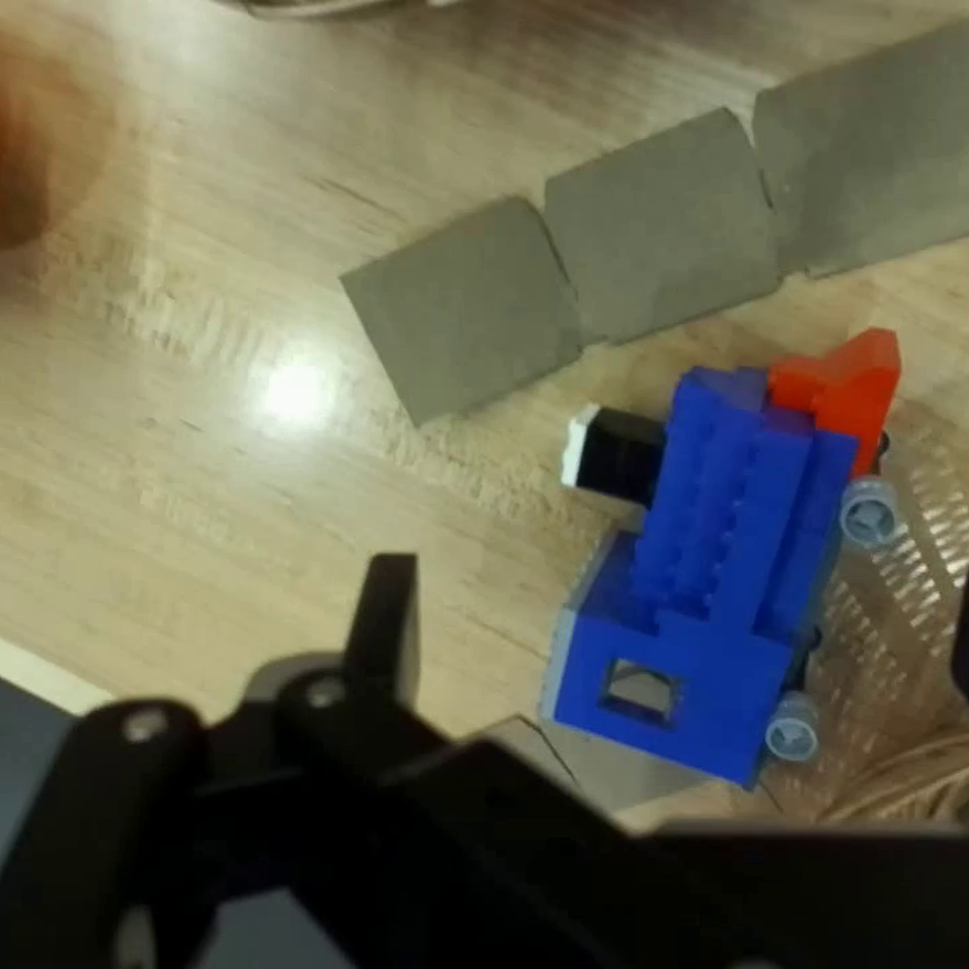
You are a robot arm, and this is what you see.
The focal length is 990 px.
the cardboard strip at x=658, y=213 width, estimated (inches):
1.9
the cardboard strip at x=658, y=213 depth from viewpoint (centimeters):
23.5
